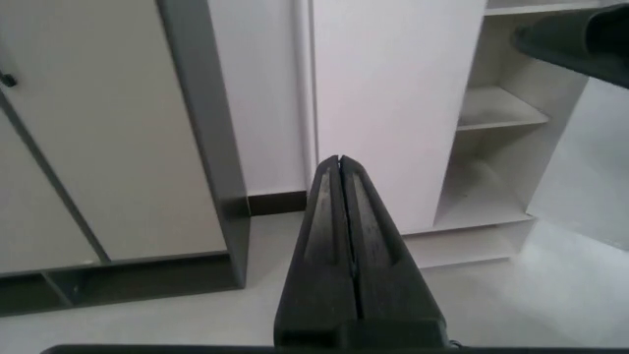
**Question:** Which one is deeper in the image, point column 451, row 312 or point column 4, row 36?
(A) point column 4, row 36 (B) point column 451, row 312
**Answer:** (B)

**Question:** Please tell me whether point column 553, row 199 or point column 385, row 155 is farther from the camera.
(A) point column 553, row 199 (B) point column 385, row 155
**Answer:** (A)

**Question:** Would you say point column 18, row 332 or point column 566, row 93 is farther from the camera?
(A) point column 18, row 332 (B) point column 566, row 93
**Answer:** (A)

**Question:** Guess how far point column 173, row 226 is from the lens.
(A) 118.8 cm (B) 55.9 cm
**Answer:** (B)

